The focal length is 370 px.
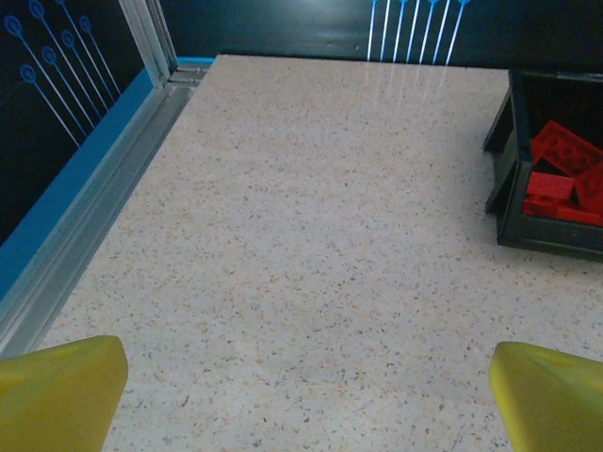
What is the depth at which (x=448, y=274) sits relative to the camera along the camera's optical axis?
310 millimetres

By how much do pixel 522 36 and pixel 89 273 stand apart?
0.581 metres

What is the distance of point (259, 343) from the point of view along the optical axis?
281 mm

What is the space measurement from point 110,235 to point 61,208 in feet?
0.358

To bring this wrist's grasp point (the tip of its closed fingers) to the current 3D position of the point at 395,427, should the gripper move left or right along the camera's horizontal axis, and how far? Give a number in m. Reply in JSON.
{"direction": "right", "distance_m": 0.061}

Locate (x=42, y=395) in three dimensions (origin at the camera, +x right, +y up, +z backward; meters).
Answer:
(-0.047, -0.031, -0.066)

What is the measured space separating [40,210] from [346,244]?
0.333 meters

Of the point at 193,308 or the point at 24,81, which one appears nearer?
the point at 193,308

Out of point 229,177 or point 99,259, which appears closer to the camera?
point 99,259

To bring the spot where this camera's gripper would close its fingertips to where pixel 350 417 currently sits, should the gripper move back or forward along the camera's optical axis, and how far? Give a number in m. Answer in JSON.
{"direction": "forward", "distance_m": 0.154}

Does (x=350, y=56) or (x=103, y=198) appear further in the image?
(x=350, y=56)

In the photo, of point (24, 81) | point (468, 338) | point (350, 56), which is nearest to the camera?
point (468, 338)

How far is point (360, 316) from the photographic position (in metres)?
0.290

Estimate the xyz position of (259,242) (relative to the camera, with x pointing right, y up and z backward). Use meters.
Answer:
(-0.039, -0.016, -0.339)

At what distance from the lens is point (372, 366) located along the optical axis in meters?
0.266

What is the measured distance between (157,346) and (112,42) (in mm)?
420

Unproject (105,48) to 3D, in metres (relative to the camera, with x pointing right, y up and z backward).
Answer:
(-0.257, 0.232, -0.475)

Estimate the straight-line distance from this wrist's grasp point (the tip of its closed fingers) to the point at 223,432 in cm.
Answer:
19.1

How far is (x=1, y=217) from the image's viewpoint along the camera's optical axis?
14.21 inches

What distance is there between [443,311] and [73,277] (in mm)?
334

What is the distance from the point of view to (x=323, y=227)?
346 millimetres

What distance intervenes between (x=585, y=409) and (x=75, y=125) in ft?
1.708

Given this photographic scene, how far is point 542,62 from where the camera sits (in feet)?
1.632

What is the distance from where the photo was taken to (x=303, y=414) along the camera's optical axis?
249 millimetres

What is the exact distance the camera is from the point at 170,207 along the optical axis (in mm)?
369

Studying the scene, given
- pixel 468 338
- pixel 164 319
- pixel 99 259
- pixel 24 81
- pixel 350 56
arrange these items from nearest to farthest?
1. pixel 468 338
2. pixel 164 319
3. pixel 99 259
4. pixel 24 81
5. pixel 350 56

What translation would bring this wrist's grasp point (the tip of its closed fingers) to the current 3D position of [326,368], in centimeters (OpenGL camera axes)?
(1.7, -7.0, -17.4)
